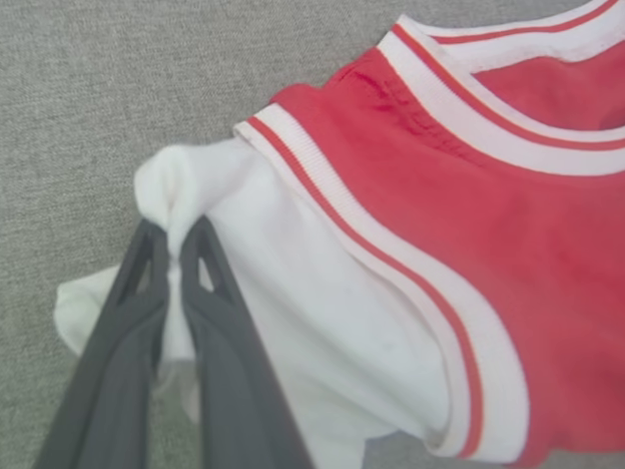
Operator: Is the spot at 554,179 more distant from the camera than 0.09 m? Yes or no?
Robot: Yes
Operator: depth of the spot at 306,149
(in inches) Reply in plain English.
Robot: The spot at 306,149 has a depth from the camera of 6.4 in.
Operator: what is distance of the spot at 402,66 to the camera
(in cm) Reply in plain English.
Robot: The spot at 402,66 lies at roughly 18.7 cm from the camera.
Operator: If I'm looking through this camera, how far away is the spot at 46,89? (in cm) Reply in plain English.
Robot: The camera is separated from the spot at 46,89 by 14.4 cm.
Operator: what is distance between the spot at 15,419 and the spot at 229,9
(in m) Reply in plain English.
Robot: Going straight from the spot at 15,419 to the spot at 229,9 covers 0.156 m.
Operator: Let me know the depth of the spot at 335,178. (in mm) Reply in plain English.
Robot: From where the picture was taken, the spot at 335,178 is about 162 mm away.
